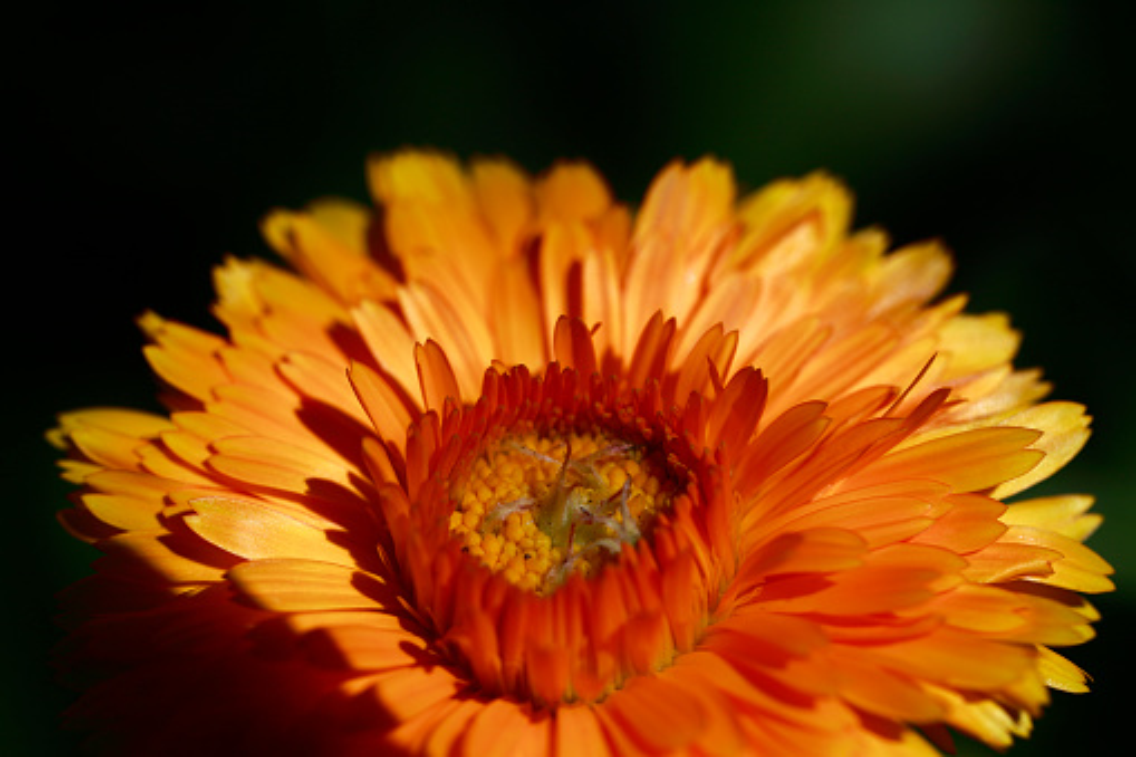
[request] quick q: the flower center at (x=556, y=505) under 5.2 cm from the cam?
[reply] no
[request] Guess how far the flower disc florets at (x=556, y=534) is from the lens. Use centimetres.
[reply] 9.5 cm
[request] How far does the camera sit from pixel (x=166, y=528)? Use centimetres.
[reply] 9.1 cm
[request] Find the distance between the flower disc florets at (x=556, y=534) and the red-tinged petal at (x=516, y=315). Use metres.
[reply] 0.017 m
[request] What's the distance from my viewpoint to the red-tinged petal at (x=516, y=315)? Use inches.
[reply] 4.1 in
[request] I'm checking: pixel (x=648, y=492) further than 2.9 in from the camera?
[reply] yes
